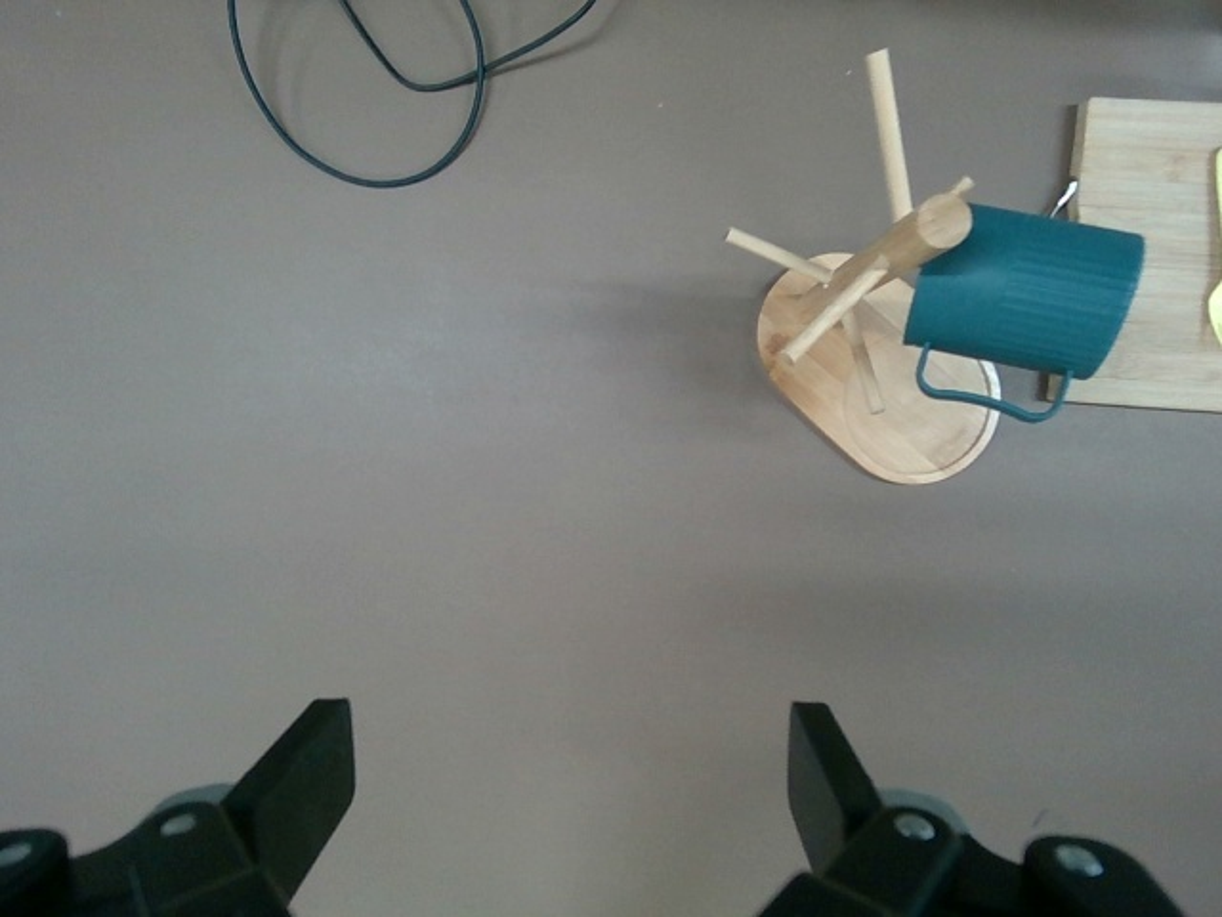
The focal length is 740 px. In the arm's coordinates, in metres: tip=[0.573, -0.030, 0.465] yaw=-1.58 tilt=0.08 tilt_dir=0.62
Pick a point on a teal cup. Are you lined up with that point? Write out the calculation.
Teal cup: at (1033, 295)
Going straight down, the gripper lands at: (631, 524)
Offset right in the picture: about 0.209 m
Offset up in the picture: about 0.137 m
Picture right, in the arm's axes = (cos(yaw), sin(yaw)) = (cos(-1.58), sin(-1.58)) = (-0.009, -1.000)
Picture up, in the arm's axes = (-sin(yaw), cos(yaw)) = (1.000, -0.009)
Move = offset right * picture right + offset up * picture up = 0.209 * (-0.009, -1.000) + 0.137 * (1.000, -0.009) = (0.135, -0.210) m
Goal = tip + move = (0.573, -0.030) + (0.135, -0.210) = (0.708, -0.240) m
Length of the move = sqrt(0.135^2 + (-0.210)^2) = 0.250 m
Lined up (within 0.02 m)? 0.250 >= 0.02, so no
